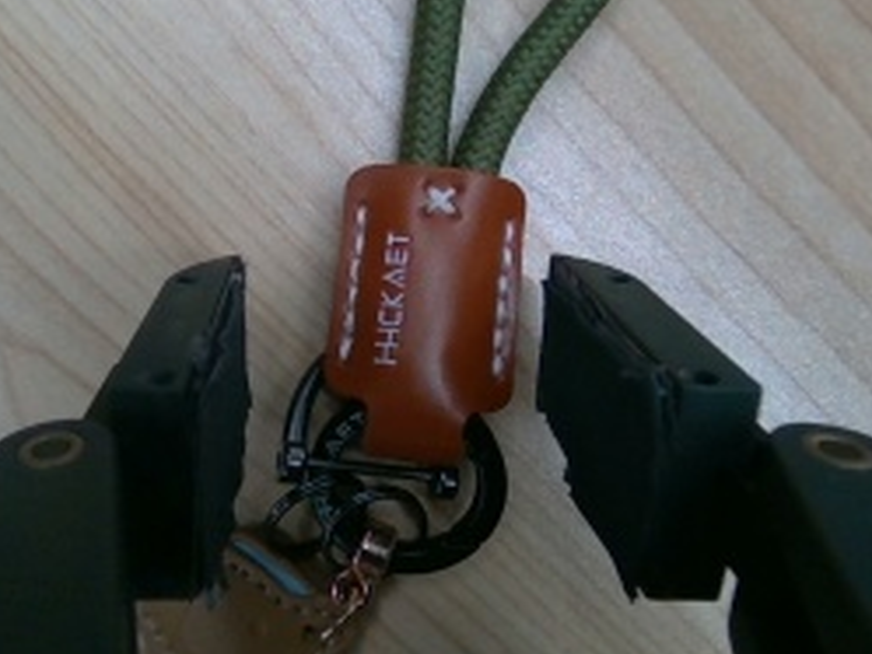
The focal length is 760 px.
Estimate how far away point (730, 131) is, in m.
0.116
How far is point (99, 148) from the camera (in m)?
0.116
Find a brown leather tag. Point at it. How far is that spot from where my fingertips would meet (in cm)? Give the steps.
Where the fingertips would meet: pixel (391, 316), depth ≈ 11.2 cm
Brown leather tag: pixel (418, 358), depth ≈ 10.0 cm
Ahead = object depth − fingertip depth = 10.0 − 11.2 = -1.2 cm
Right of the fingertips ≈ 0.3 cm
Down from the fingertips ≈ 0.5 cm
Total distance = √(ahead² + right² + down²) = √((-1.2)² + 0.3² + 0.5²) = 1.3 cm
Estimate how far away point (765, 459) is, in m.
0.066
